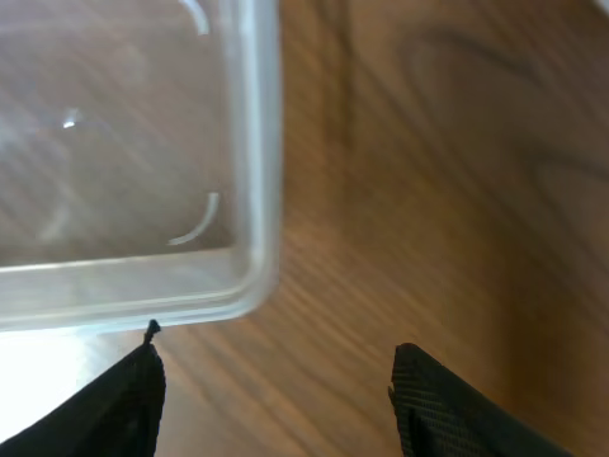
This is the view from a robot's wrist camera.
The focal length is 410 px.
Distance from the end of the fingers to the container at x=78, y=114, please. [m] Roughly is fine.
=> 0.20m
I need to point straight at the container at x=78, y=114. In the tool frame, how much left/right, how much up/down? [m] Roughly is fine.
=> left by 0.11m; up by 0.03m
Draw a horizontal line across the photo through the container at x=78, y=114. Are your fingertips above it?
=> no
